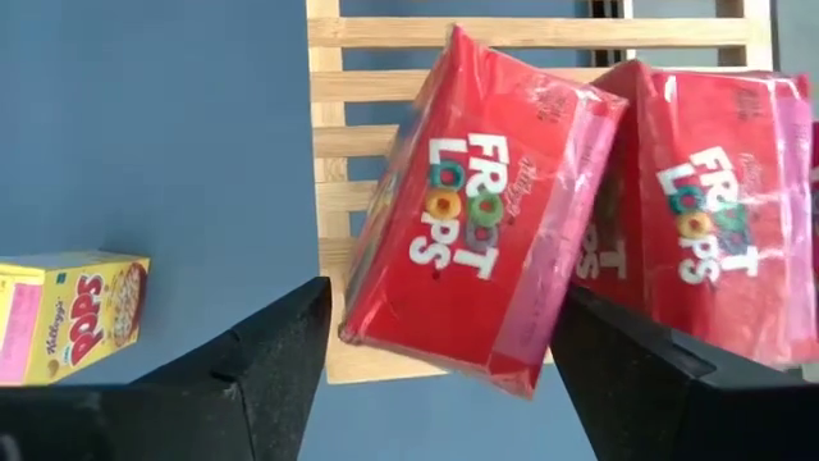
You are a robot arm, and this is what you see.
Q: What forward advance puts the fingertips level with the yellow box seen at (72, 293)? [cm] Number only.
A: 12.9
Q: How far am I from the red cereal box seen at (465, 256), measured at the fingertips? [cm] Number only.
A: 2.0
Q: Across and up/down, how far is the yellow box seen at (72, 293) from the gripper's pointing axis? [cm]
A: left 22.0, then down 7.5
